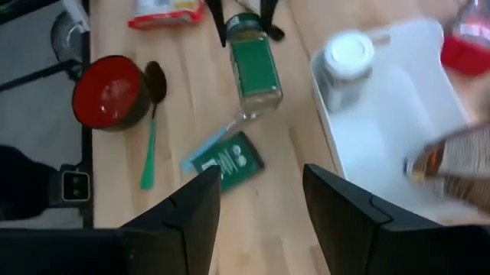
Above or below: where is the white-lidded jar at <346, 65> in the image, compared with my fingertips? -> above
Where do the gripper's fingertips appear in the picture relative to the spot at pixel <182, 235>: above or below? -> above
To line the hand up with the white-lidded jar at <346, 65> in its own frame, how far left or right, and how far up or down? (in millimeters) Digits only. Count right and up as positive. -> [+86, +36]
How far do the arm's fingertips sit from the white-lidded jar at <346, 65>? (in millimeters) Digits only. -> 175
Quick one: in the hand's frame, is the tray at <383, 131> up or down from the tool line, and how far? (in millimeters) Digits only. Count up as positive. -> -49
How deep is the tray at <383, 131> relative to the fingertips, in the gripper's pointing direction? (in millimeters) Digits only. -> 201
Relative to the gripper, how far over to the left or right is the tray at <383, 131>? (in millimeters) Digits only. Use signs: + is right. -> +166
